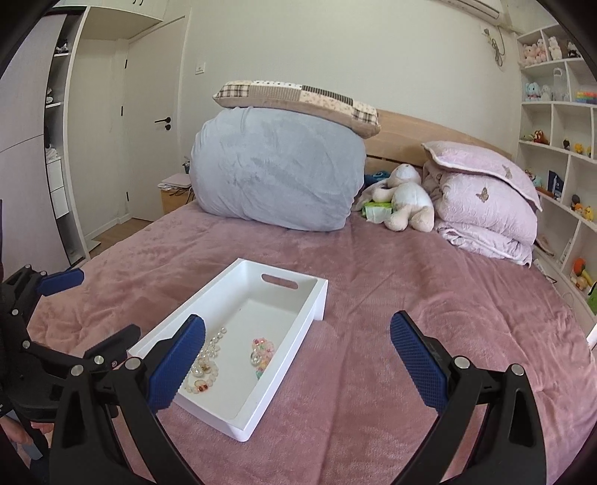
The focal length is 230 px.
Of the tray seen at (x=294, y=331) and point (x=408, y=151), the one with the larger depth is point (x=408, y=151).
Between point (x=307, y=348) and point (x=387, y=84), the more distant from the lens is point (x=387, y=84).
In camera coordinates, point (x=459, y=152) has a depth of 703 mm.
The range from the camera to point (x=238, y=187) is 684 mm.
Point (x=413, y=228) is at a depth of 793 mm.
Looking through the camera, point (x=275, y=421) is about 246 mm away.
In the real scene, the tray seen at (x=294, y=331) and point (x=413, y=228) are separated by 698 mm, point to point.
